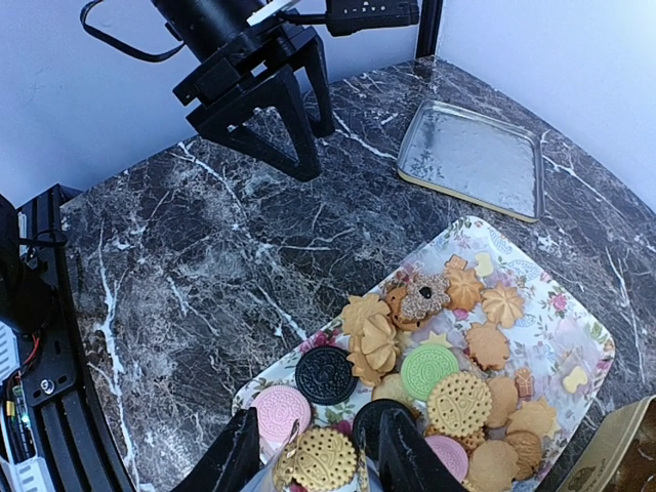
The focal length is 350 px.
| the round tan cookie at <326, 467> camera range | 209 millimetres. |
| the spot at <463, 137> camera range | 431 millimetres. |
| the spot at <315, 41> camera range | 220 millimetres. |
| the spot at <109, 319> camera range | 290 millimetres. |
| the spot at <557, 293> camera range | 284 millimetres. |
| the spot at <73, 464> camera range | 207 millimetres. |
